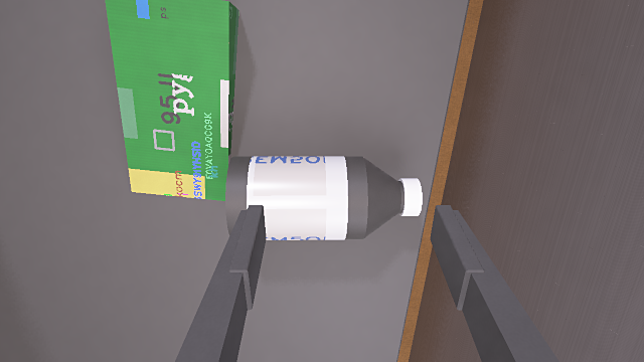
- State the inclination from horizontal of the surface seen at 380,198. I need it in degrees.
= 38
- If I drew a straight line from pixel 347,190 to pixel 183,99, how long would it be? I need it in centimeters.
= 14
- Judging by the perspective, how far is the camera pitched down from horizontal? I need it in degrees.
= 74
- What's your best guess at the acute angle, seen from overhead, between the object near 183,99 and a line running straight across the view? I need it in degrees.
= 83
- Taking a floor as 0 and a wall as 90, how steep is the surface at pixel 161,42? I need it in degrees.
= 15
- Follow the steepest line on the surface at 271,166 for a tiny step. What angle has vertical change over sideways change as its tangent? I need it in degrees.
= 64
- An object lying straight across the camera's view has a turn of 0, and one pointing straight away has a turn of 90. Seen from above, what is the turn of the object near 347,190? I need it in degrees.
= 0
